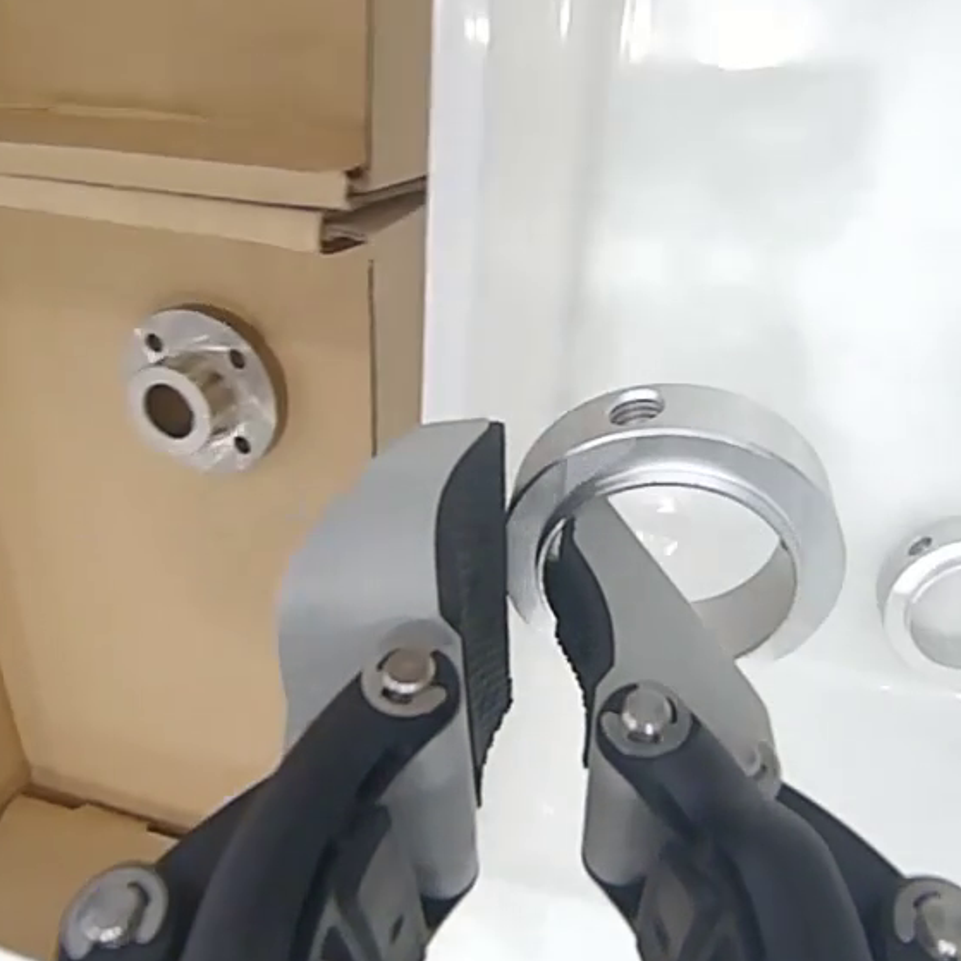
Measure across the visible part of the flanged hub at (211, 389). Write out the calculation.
Real span ≈ 4.8 cm
Endpoints: (126, 389), (282, 389)
Apparent span = 282 - 126 = 156 px
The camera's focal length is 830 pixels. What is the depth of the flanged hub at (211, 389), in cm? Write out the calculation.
Depth = focal length × real span / apparent span = 830 × 4.8 / 156 = 25.5 cm
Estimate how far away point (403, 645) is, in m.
0.095
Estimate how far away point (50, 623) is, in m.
0.343
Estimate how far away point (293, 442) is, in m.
0.271
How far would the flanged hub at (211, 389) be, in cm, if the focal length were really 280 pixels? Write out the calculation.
Depth = focal length × real span / apparent span = 280 × 4.8 / 156 = 8.6 cm
